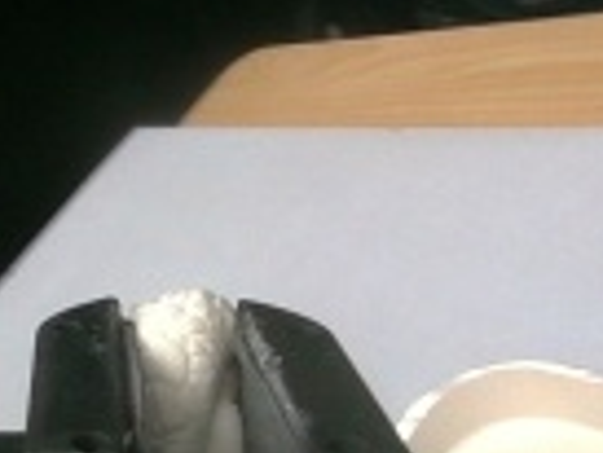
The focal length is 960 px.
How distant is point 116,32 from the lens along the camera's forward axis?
1.06 meters

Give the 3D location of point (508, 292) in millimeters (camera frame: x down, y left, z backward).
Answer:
(24, -68, -350)

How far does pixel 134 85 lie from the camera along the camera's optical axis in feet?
3.52

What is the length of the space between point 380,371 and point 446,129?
0.437ft

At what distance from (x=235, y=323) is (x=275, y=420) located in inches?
1.11

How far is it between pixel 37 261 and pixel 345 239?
0.685 ft

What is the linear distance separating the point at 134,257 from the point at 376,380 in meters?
0.18

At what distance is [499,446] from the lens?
30.1 cm

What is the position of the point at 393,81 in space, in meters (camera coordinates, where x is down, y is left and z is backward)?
(-0.073, -0.044, -0.525)

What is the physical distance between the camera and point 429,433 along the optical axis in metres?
0.30

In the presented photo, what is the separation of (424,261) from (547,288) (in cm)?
5.2

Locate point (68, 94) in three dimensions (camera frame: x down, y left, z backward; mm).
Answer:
(-140, 245, -1001)

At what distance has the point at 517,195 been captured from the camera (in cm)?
38.5

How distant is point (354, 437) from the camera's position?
8.3 cm

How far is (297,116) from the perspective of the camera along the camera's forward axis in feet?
1.79

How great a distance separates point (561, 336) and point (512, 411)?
3.5cm

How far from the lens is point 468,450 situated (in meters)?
0.30

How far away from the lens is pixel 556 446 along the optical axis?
292 millimetres
